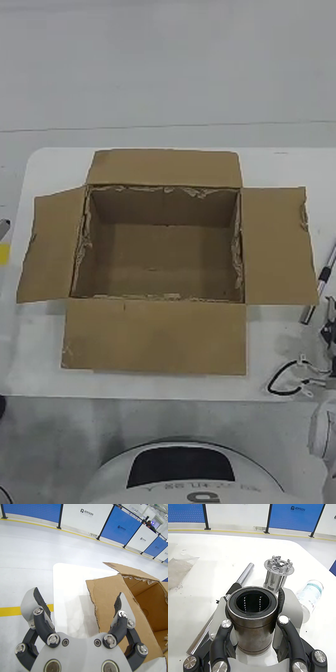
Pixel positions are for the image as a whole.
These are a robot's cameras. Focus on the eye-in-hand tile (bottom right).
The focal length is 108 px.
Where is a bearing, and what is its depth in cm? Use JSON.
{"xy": [253, 624], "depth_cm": 9.0}
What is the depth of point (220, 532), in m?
2.256
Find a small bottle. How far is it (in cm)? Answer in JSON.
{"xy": [310, 595], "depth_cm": 17.5}
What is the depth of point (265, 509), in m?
2.397
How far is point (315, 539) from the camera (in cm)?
303.7
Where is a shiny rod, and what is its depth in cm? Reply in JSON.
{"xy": [243, 575], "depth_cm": 24.0}
